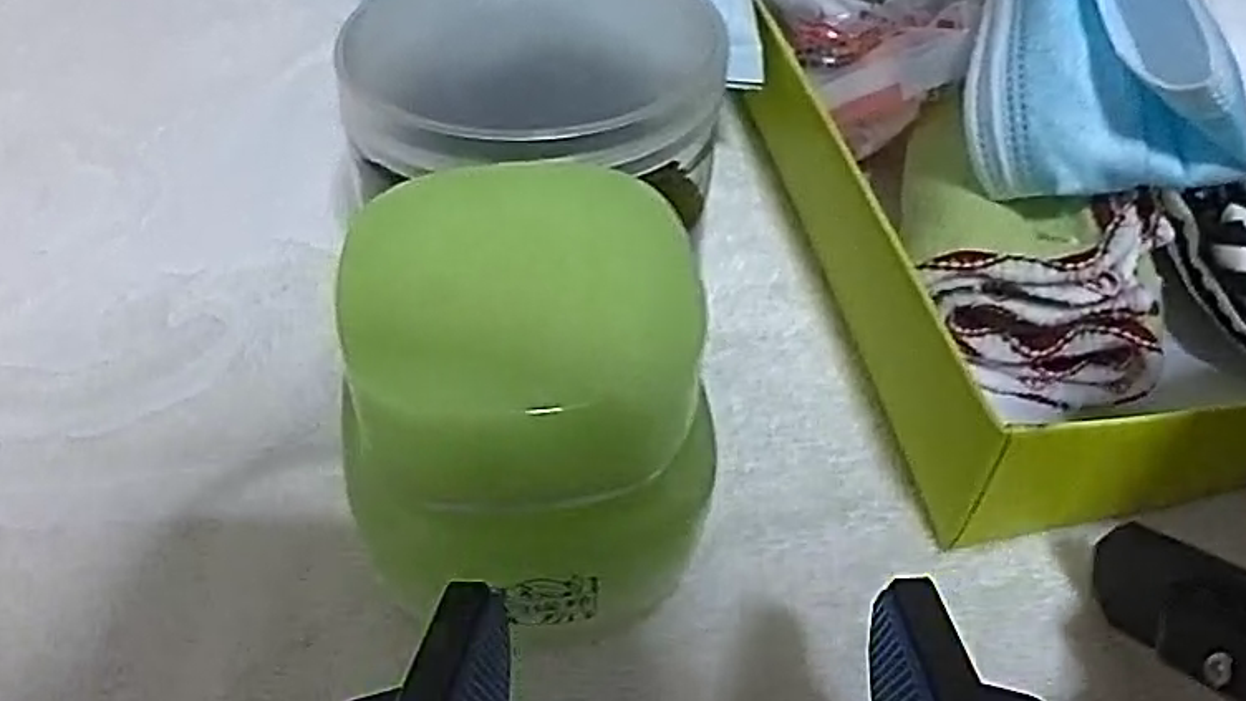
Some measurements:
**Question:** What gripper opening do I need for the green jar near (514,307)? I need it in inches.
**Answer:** 1.8 in

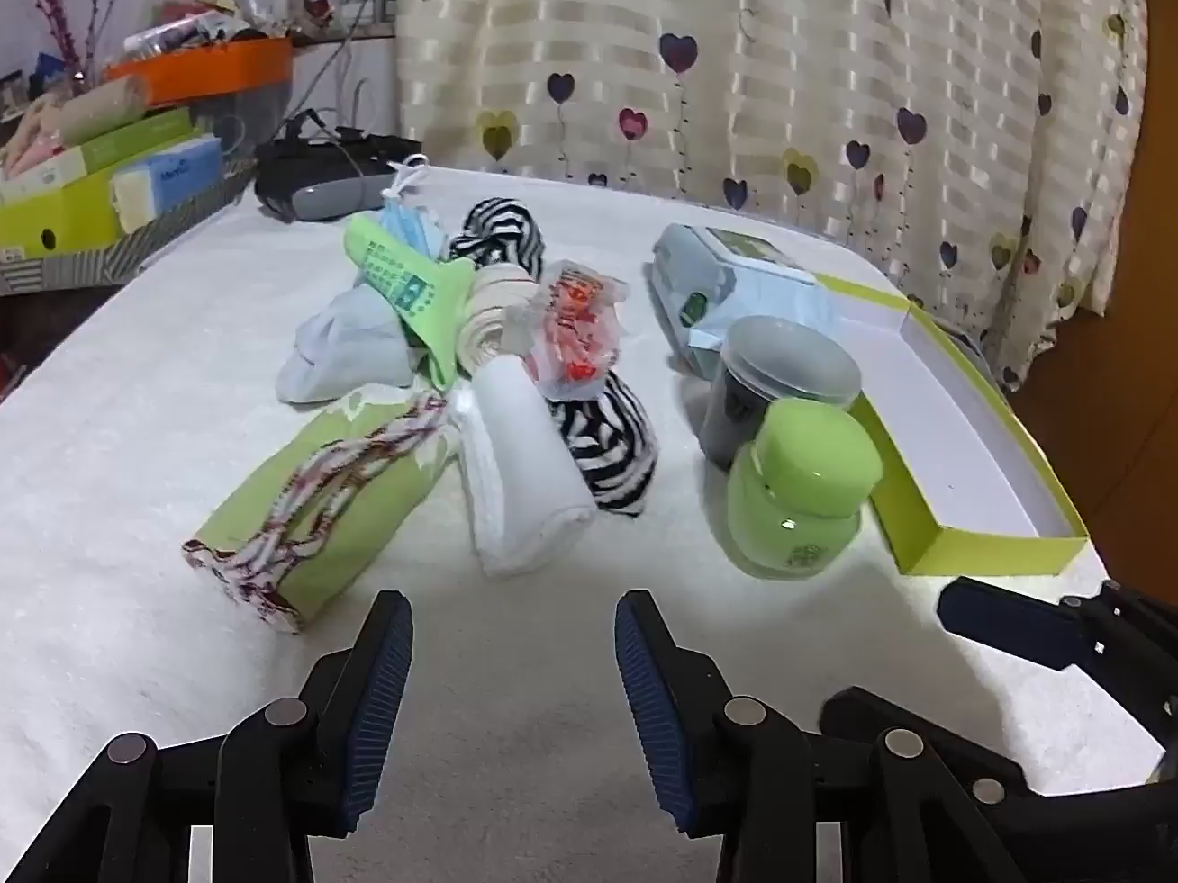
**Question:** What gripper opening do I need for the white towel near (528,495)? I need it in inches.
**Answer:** 1.7 in

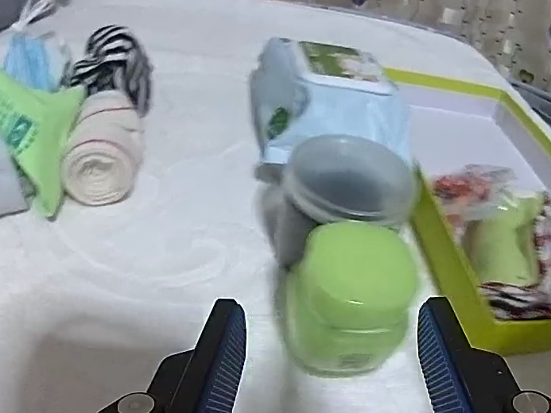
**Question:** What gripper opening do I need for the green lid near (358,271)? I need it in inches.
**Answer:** 2.0 in

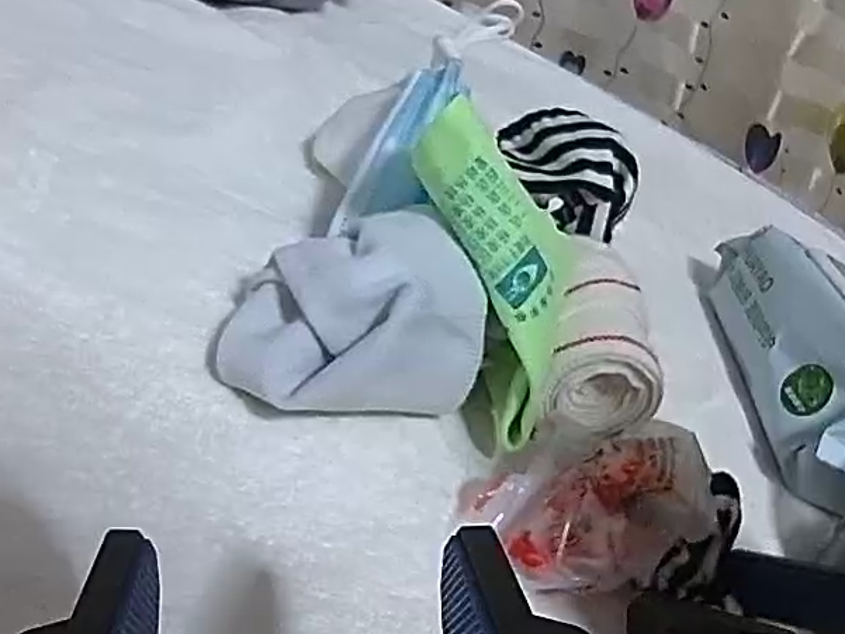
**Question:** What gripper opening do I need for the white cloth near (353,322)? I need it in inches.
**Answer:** 2.7 in

